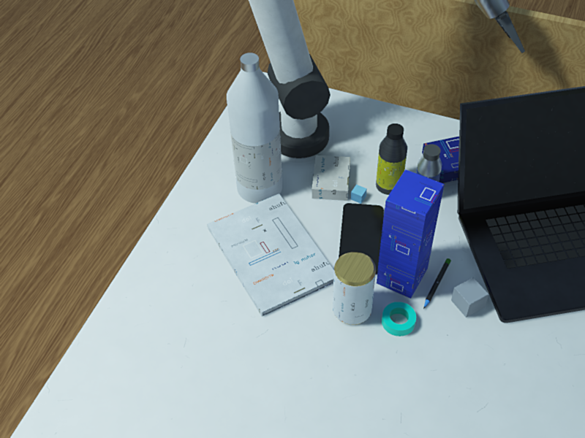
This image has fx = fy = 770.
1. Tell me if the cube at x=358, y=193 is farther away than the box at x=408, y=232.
Yes
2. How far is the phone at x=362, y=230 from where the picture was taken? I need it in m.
1.41
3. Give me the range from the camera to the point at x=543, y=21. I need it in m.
1.62
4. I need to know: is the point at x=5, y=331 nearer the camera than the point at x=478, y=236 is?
No
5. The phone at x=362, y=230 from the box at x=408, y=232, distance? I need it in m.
0.22
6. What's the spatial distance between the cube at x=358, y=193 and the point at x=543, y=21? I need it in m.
0.57
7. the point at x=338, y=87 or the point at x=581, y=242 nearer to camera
point at x=581, y=242
